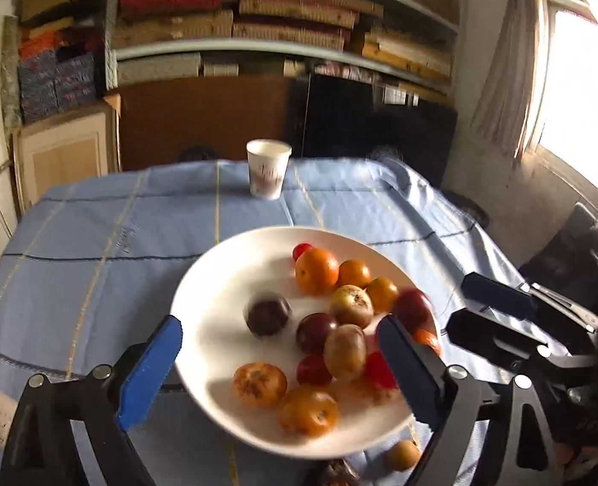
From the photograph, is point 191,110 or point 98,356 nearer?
point 98,356

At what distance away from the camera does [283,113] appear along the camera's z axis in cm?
113.1

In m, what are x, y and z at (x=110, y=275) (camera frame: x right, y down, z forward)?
(-0.228, 0.039, 0.256)

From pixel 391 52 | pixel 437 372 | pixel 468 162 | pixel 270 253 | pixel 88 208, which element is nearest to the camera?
pixel 437 372

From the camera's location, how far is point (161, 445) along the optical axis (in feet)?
0.454

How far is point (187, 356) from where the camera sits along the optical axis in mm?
179

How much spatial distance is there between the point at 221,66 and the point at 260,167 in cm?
97.0

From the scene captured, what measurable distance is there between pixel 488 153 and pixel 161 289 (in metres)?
1.684

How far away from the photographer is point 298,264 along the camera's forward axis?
275 mm

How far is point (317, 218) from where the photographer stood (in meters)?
0.417

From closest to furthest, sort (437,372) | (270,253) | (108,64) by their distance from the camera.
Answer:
(437,372) → (270,253) → (108,64)

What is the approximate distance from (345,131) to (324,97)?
7.80 inches

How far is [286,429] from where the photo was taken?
0.483 ft

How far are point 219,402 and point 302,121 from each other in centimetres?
123.9

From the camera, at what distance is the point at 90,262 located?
262 mm

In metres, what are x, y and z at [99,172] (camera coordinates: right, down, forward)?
(-0.895, -0.327, 0.900)

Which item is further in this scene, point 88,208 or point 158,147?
point 158,147

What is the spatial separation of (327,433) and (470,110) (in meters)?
1.756

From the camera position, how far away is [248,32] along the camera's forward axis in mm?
865

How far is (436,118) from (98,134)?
174.7cm

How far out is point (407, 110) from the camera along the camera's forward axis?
1.193m

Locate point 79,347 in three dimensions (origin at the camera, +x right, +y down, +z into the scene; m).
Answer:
(-0.218, 0.105, 0.177)

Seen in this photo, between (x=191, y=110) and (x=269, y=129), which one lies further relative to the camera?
(x=269, y=129)
